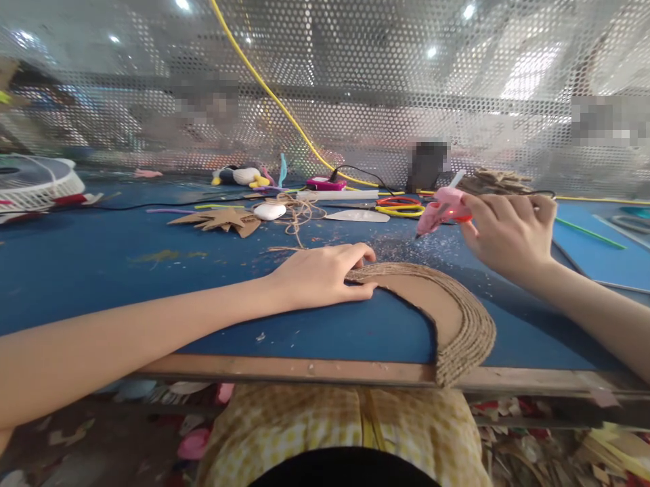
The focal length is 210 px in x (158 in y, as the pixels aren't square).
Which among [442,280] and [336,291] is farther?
[442,280]

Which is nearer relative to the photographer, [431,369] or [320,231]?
[431,369]

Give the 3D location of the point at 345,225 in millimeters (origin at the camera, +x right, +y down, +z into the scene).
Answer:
(40, -48, 411)

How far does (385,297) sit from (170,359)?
0.23 metres

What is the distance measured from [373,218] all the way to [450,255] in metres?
0.18

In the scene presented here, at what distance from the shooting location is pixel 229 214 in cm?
40.6

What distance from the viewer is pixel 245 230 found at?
1.257 feet

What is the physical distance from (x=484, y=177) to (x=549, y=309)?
0.38 metres

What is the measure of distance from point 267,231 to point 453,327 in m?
0.33

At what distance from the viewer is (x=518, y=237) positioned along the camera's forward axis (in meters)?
0.22

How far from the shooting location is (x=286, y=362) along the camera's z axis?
19.9 centimetres

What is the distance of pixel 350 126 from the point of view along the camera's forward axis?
20.30 inches

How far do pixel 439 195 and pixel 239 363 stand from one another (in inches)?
12.85

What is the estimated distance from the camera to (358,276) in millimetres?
276

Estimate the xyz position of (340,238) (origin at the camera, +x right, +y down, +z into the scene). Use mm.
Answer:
(28, -13, 371)

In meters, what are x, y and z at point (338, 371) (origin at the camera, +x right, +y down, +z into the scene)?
(0.013, 0.151, 0.191)

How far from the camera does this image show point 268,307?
0.22 metres

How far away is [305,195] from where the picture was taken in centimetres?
49.3

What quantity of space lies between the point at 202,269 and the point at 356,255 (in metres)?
0.21

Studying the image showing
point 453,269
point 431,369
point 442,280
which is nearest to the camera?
point 431,369

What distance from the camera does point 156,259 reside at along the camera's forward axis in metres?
0.33

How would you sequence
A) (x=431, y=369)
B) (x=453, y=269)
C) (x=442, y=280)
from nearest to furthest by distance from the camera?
(x=431, y=369)
(x=442, y=280)
(x=453, y=269)
